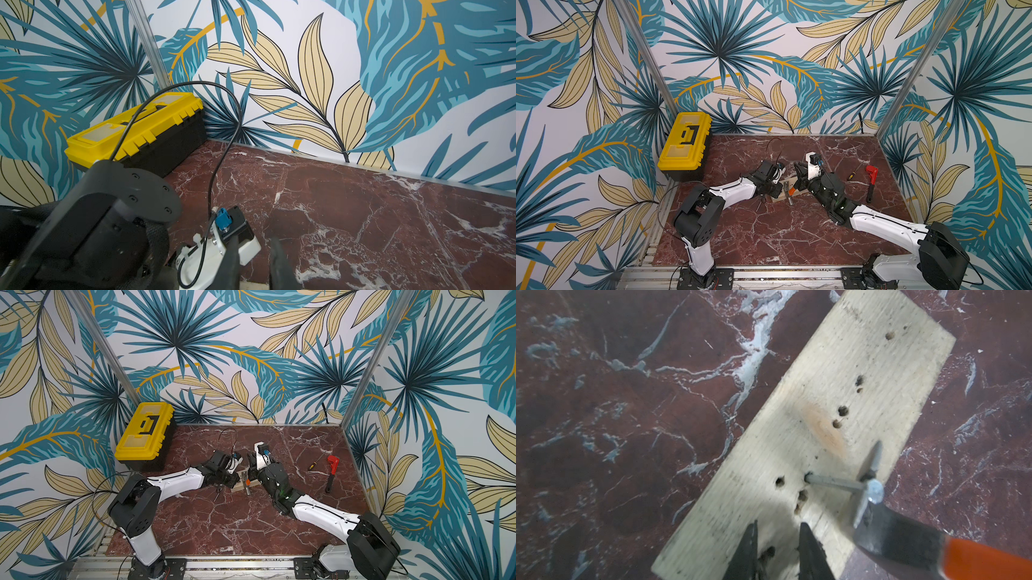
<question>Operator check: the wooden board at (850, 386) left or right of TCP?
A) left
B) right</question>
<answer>B) right</answer>
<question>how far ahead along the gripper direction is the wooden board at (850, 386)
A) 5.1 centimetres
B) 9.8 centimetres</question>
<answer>A) 5.1 centimetres</answer>
